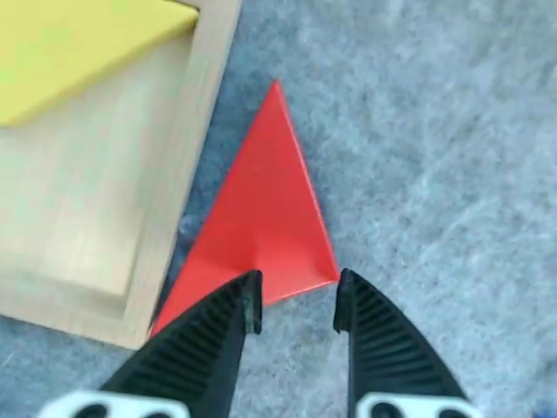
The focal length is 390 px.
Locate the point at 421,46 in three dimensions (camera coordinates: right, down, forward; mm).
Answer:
(44, -54, 129)

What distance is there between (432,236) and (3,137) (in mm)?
148

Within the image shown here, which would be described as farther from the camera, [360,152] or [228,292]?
[360,152]

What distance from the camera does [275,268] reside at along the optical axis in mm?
132

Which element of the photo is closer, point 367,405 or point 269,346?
point 367,405

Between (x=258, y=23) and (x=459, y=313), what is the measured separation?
123 mm

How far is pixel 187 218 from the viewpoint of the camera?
13.6cm

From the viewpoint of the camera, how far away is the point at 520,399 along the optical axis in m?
0.15

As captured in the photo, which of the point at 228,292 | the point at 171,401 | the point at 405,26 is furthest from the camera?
the point at 405,26

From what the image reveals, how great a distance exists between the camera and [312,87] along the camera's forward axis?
0.13 metres

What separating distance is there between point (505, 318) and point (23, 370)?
17.8cm

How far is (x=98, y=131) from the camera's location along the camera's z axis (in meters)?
0.13

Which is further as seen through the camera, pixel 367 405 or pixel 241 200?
pixel 241 200

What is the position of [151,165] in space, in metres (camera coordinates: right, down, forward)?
(-0.046, -0.015, 0.132)

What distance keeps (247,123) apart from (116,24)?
0.05 metres

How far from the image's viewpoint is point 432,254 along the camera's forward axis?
141 mm

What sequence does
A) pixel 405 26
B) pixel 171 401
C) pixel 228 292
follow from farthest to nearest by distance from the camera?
pixel 405 26 → pixel 228 292 → pixel 171 401

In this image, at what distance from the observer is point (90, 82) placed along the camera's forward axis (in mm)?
122

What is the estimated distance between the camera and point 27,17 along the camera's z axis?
11.4 cm

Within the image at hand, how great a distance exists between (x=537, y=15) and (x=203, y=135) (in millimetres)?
117

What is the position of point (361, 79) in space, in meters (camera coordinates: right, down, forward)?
(0.024, -0.043, 0.130)

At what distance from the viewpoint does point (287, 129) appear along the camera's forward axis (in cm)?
12.6

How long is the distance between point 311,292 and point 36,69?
112 millimetres
